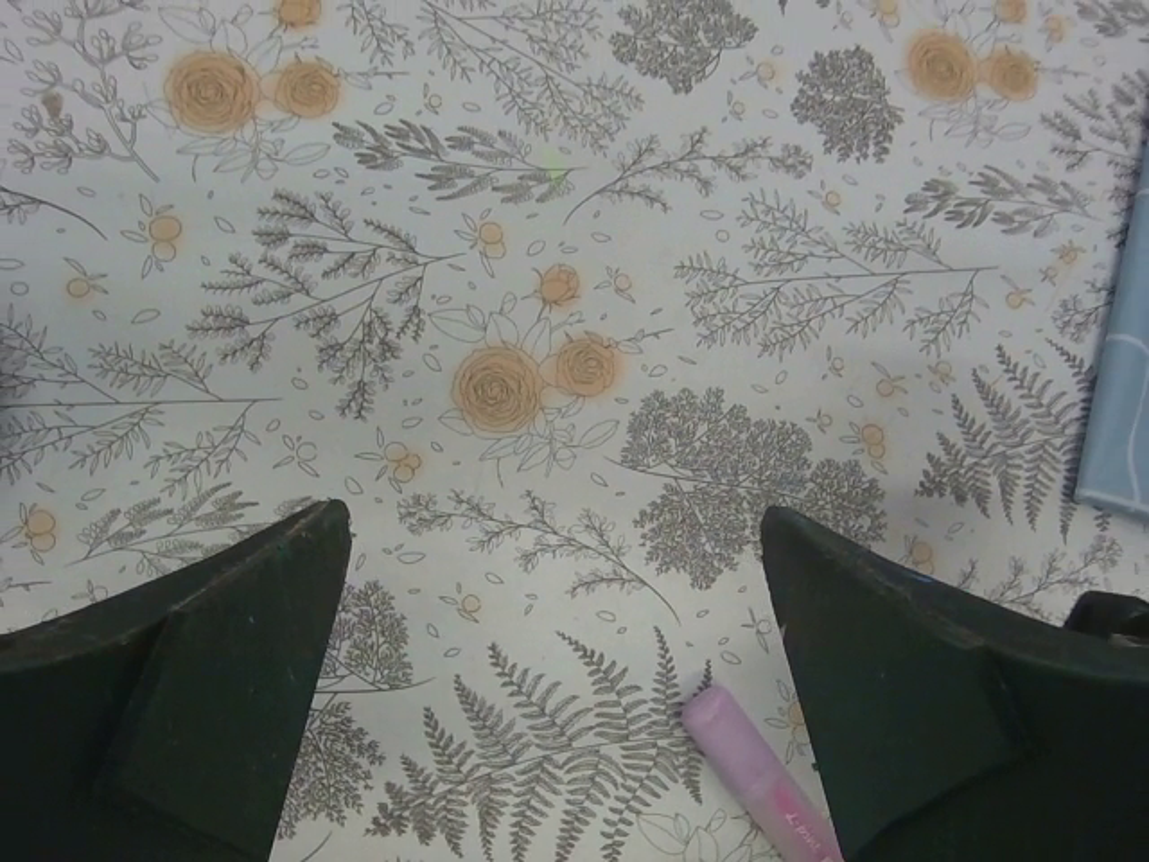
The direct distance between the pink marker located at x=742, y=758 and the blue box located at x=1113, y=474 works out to 23.1 centimeters.
